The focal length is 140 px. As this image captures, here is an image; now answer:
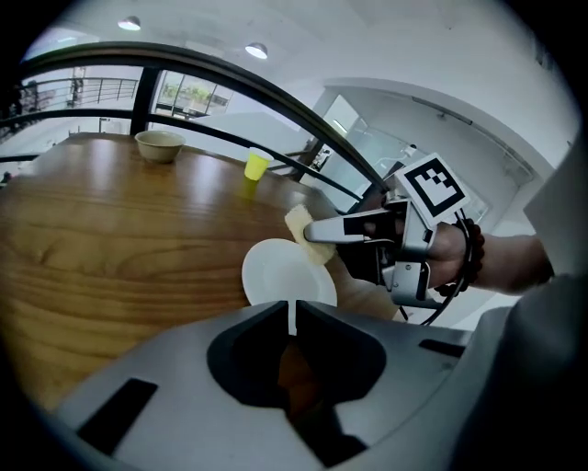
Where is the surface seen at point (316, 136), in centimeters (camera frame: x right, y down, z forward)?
(11.2, -46.8, 58.7)

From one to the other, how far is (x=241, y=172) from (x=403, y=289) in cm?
45.3

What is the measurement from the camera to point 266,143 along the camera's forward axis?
185.8 cm

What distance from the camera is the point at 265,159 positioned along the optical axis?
0.350 meters

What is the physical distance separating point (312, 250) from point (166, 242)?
0.192 metres

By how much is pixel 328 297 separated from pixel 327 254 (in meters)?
0.089

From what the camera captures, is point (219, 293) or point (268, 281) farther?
point (268, 281)

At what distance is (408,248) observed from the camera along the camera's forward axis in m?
0.104

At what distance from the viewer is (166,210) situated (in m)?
0.169

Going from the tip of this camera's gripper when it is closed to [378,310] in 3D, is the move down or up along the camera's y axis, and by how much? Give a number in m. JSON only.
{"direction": "down", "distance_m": 0.130}

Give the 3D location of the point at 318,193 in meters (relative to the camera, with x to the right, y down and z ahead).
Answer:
(0.125, -0.199, 0.670)

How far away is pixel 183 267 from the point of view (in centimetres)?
13.7

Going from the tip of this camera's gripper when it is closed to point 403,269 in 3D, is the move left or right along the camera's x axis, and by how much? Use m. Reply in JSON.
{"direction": "right", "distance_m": 0.098}

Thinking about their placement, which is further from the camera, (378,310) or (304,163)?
(304,163)

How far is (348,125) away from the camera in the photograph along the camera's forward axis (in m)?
3.080

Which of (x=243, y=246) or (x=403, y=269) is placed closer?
(x=403, y=269)

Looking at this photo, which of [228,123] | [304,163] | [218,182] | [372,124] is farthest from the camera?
[372,124]

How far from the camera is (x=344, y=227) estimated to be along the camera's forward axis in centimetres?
14.8

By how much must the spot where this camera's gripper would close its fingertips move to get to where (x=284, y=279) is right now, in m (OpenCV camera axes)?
(-0.021, 0.015, 0.092)

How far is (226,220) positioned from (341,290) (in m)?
0.254

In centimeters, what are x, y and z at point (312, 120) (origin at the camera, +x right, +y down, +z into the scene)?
(8.4, -48.2, 49.6)

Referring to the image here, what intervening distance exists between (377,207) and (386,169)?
8.150 feet

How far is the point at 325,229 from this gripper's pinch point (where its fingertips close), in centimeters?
8.4

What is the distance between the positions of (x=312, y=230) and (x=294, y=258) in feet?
0.291

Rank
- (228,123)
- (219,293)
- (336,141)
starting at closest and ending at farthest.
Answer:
(219,293)
(336,141)
(228,123)

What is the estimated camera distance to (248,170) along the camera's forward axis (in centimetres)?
37.2

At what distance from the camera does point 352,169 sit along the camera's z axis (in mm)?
3497
